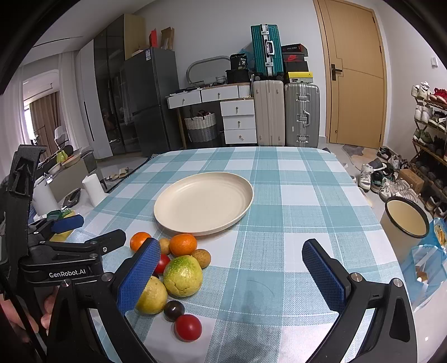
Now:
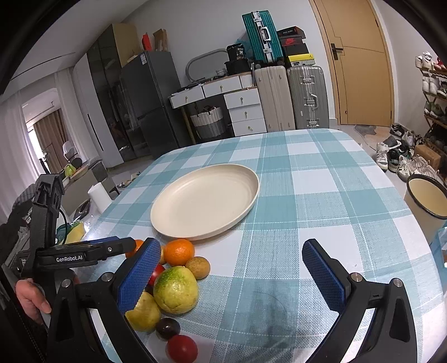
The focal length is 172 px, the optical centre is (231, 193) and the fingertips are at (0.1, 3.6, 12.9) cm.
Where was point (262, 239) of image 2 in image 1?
[253, 238]
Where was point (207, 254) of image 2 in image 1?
[208, 248]
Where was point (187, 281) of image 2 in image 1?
[195, 267]
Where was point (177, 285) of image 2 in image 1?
[188, 270]
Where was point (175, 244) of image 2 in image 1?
[181, 237]
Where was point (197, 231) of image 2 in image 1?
[198, 228]
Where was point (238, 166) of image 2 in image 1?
[234, 175]
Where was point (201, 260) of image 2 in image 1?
[204, 252]
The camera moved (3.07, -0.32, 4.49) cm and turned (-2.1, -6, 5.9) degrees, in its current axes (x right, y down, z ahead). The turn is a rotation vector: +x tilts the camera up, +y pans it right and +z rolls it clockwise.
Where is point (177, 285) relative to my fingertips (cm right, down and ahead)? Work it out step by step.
Same point in image 1: (188, 270)
Lens distortion: too large to triangulate
Estimated depth ≈ 14.7 cm
Right of the camera ≈ -5.4 cm
Down from the camera ≈ 9.2 cm
From the fingertips = (right, down, depth) - fingertips = (-5.4, 9.2, 14.7) - (0.1, 3.6, 12.9) = (-5.5, 5.6, 1.8) cm
If I closed now, would that point be between the fingertips? no
